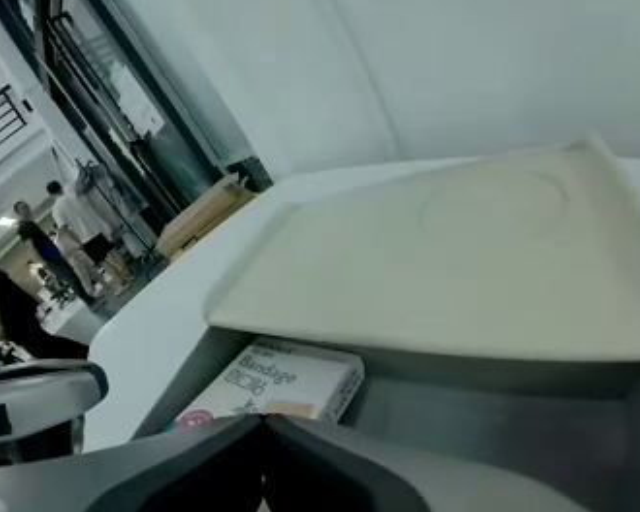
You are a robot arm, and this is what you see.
farther from camera (the lid at [452, 260] vs the package at [270, 379])	package
dist the lid at [452, 260] to the package at [270, 379] (cm)	12
the point at [160, 99] depth (from camera) (cm)	133
the point at [507, 317] distance to camera (cm)	10
range to the point at [32, 181] (cm)	328
the point at [96, 115] camera range (cm)	216
camera range to the point at [474, 299] (cm)	11
front-most of the point at [185, 96], the point at [128, 183]	point at [185, 96]
